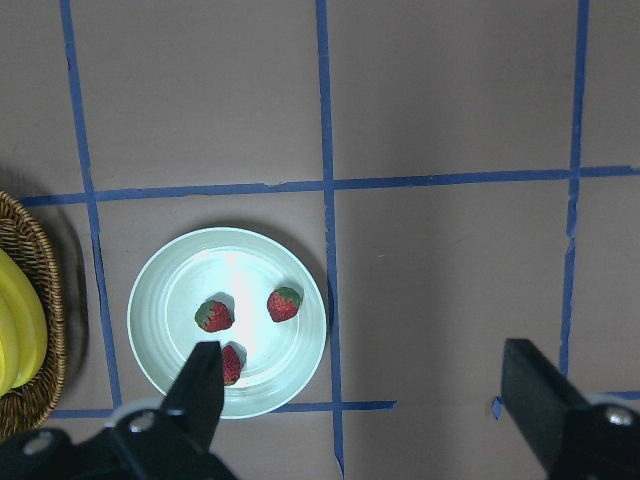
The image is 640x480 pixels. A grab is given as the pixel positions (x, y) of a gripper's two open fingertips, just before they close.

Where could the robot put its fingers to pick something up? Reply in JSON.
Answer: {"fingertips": [[257, 310], [323, 264]]}

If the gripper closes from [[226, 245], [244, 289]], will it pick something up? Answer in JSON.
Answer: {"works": false, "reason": "misses"}

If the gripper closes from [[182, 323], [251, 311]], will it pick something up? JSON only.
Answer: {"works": true}

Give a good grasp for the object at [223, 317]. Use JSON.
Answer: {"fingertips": [[196, 332], [240, 295]]}

